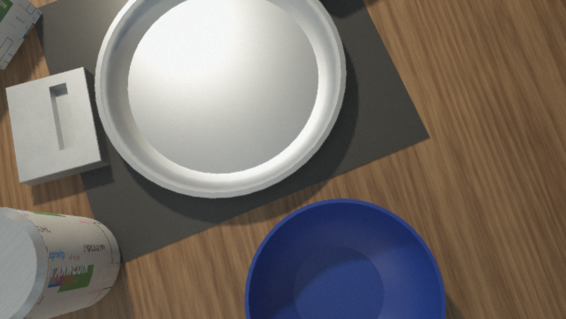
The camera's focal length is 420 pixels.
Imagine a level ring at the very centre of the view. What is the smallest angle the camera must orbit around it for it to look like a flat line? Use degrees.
79 deg
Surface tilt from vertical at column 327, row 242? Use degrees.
59 deg
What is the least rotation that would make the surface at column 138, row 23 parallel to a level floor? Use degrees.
29 deg
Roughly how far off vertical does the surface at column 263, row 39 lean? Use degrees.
90 deg
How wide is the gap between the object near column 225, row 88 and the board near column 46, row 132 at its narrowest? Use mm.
6 mm
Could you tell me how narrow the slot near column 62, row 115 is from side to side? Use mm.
15 mm
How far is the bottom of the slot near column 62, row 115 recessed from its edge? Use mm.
9 mm
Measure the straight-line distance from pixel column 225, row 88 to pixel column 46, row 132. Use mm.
155 mm
